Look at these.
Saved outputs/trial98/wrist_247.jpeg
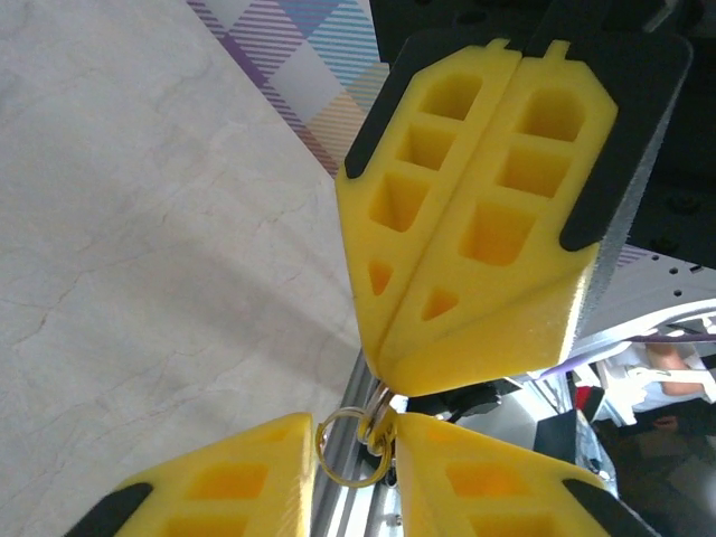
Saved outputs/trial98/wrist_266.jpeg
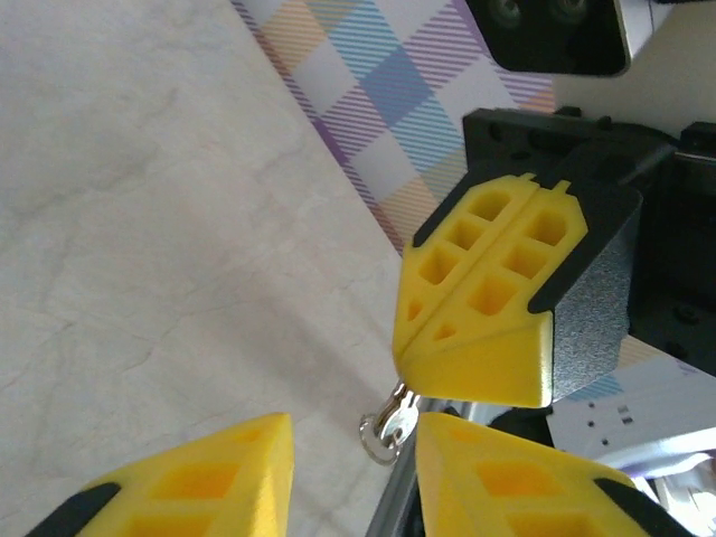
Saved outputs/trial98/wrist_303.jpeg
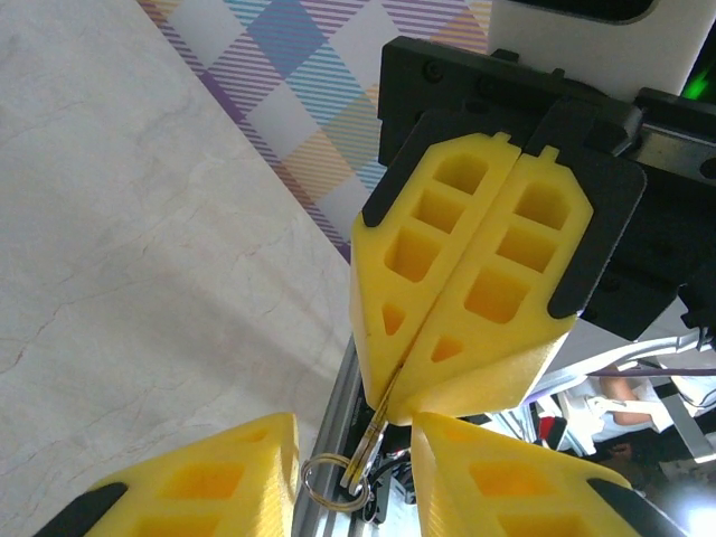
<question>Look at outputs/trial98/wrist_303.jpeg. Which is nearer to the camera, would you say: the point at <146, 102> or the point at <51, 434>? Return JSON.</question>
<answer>{"value": "point at <51, 434>"}</answer>
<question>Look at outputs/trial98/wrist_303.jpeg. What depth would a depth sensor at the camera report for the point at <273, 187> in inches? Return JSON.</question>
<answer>{"value_in": 24.7}</answer>
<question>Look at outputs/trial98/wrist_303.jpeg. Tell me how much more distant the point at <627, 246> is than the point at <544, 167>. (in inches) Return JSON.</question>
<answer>{"value_in": 1.1}</answer>
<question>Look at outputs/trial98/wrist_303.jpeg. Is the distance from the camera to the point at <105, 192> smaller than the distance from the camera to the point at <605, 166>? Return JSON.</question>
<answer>{"value": false}</answer>
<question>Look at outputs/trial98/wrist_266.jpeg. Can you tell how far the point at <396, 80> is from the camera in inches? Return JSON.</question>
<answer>{"value_in": 26.8}</answer>
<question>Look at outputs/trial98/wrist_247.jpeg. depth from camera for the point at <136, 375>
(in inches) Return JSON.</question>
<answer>{"value_in": 11.9}</answer>
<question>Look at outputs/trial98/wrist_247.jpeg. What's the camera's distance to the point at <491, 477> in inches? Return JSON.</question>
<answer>{"value_in": 2.8}</answer>
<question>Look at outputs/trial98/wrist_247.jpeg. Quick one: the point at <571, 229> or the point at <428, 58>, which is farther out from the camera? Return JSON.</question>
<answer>{"value": "point at <428, 58>"}</answer>
